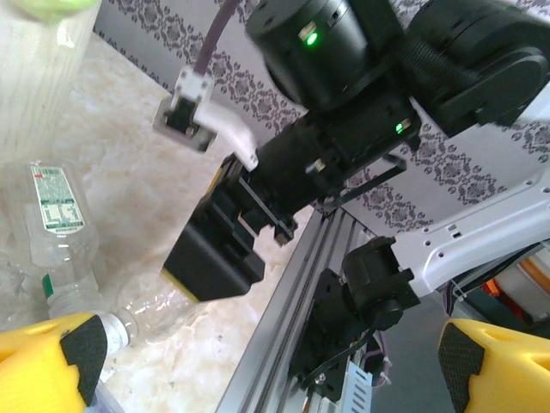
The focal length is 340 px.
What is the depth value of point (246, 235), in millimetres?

218

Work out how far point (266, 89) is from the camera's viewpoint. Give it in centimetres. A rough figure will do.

67

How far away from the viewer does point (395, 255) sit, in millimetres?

381

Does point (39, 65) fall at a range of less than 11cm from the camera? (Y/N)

N.

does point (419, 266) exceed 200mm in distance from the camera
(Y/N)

Y.

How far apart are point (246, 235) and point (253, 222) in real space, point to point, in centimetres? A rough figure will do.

1

